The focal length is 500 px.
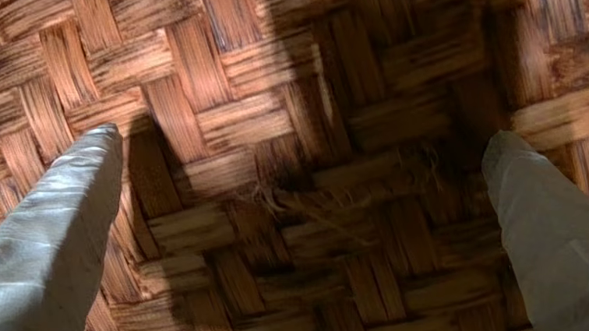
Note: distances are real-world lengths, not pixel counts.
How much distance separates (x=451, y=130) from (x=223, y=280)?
7.9cm

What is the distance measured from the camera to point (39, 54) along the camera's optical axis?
145 millimetres

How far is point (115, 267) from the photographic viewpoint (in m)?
0.16

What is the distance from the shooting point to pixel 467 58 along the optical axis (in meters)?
0.13

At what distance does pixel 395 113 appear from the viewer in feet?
0.45

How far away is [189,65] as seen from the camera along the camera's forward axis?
0.455 ft

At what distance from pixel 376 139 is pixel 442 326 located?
0.202 ft

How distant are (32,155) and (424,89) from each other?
11.8 cm

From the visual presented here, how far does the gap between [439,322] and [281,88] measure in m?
0.08

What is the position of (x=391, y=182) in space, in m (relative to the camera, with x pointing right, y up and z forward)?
(0.027, -0.005, 0.141)

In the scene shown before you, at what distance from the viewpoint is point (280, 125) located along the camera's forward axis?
0.457ft

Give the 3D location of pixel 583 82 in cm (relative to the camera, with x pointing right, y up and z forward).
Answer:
(7.5, 2.2, 13.5)

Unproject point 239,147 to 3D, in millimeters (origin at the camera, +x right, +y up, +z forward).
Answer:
(-15, 5, 142)

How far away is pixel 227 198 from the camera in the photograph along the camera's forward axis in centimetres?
14.6

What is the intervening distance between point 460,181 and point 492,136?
0.048ft

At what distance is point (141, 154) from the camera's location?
14.6cm

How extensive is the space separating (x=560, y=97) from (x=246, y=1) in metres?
0.09

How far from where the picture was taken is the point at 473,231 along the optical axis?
0.474 feet
